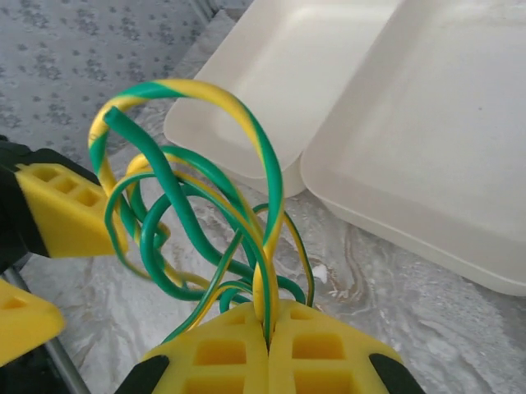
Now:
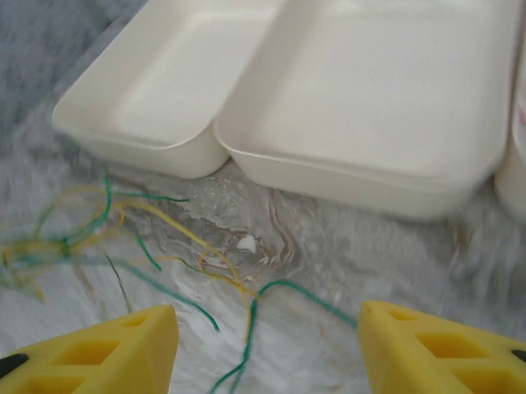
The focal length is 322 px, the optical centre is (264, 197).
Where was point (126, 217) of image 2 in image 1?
[218, 222]
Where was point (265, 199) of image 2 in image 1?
[342, 232]
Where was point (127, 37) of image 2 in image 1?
[230, 43]
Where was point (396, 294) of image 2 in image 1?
[459, 361]
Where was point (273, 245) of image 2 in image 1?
[343, 279]
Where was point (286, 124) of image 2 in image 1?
[375, 152]
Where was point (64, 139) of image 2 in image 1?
hidden
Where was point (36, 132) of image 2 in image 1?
[151, 124]
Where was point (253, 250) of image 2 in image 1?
[324, 281]
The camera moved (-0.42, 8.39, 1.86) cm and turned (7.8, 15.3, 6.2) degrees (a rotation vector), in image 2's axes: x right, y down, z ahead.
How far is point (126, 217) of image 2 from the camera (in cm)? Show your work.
Same point in image 1: (218, 222)
Lens distortion: small
Corrected for the turn = (218, 222) rotated by (-7.8, -15.3, -6.2) degrees = (128, 281)
Disparity in y = 281 − 217 = 64 px
Pixels from centre = 281 − 197 = 84 px
Depth = (focal length × move down − pixels from centre × move ahead) ÷ disparity = (322 × 8.39 − 84 × 1.86) ÷ 64 = (2701.58 − 156.24) ÷ 64 = 2545.34 ÷ 64 = 39.8 cm
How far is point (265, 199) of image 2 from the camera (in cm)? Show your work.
Same point in image 1: (342, 232)
Lens distortion: small
Corrected for the turn = (342, 232) rotated by (-7.8, -15.3, -6.2) degrees = (261, 272)
Disparity in y = 272 − 199 = 73 px
Pixels from centre = 272 − 197 = 75 px
Depth = (focal length × move down − pixels from centre × move ahead) ÷ disparity = (322 × 8.39 − 75 × 1.86) ÷ 73 = (2701.58 − 139.5) ÷ 73 = 2562.08 ÷ 73 = 35.1 cm
